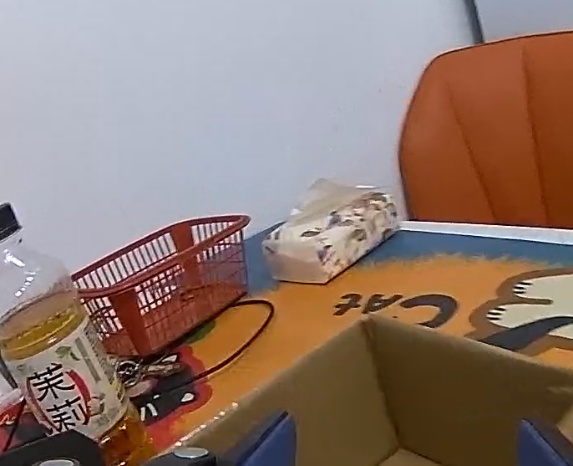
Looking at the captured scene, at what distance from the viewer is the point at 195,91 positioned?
88.9 centimetres

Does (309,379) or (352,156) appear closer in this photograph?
(309,379)

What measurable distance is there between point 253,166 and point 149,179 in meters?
0.18

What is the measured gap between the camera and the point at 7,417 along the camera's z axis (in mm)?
495

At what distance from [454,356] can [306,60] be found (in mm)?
784

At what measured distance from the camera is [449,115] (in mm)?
1113

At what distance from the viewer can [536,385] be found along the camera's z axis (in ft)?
0.84

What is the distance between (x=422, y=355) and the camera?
1.037 ft

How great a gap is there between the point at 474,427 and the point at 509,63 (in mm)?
952

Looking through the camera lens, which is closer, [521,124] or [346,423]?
[346,423]

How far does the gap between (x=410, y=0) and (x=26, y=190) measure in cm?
77.9

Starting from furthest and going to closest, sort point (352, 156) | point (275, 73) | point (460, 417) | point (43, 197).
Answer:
point (352, 156), point (275, 73), point (43, 197), point (460, 417)

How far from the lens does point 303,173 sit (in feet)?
3.32

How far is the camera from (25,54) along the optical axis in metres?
0.73

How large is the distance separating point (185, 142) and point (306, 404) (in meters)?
0.62

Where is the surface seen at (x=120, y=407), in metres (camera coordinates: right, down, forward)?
(-0.114, 0.113, 0.396)

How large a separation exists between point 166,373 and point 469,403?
0.36 m

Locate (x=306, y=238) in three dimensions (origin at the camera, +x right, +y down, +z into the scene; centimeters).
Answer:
(2.1, 0.5, 67.0)

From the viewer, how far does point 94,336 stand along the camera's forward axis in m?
0.39

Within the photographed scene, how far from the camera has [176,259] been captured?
0.61 m

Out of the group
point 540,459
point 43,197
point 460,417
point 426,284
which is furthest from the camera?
point 43,197

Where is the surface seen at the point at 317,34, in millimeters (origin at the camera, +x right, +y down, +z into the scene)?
(44, -330, 1008)

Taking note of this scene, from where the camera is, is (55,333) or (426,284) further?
(426,284)
